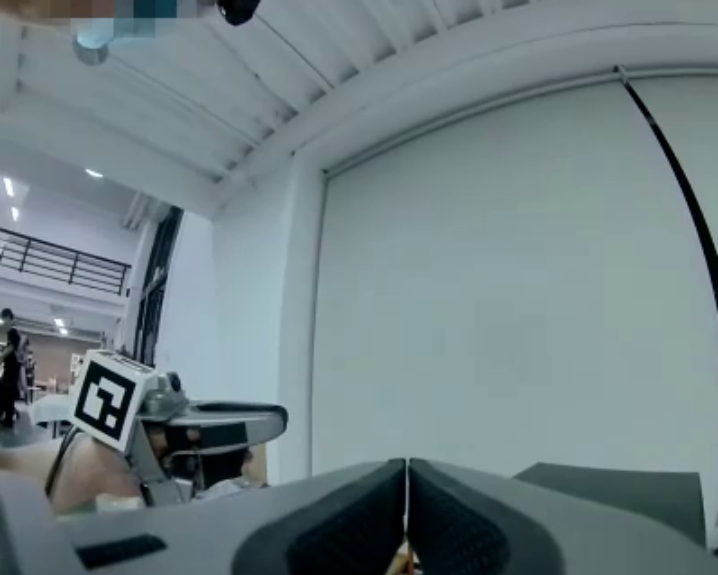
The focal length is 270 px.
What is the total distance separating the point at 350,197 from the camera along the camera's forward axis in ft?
5.241

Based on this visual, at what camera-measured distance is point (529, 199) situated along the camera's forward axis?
95.4 cm

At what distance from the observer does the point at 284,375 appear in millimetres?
1280

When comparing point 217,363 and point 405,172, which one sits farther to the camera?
point 217,363

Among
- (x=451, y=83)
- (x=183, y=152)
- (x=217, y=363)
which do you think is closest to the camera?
(x=451, y=83)

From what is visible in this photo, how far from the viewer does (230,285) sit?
1.828 meters

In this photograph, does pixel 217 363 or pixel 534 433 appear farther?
pixel 217 363

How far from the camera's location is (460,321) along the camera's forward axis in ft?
3.248

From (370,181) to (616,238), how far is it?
4.063ft

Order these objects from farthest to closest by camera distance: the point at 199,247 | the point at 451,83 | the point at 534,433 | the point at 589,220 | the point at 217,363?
the point at 199,247
the point at 217,363
the point at 451,83
the point at 589,220
the point at 534,433

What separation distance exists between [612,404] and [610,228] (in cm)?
62.9

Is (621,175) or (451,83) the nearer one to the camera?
(621,175)

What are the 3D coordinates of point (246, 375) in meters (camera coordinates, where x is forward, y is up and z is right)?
(1.428, -0.466, -0.630)

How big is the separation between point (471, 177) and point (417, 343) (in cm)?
78.7

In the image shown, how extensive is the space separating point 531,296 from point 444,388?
47.6 centimetres

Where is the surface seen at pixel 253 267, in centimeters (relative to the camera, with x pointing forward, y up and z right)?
(166.6, 12.8, -64.3)

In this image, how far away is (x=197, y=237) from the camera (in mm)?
2669

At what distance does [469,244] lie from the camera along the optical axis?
1.059 m

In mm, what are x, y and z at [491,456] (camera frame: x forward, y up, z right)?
(765, -593, 452)

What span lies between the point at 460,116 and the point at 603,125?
0.689 meters

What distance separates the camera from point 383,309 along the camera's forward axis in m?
1.229

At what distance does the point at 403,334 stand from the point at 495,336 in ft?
1.271

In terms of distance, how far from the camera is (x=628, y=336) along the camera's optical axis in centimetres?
61.0
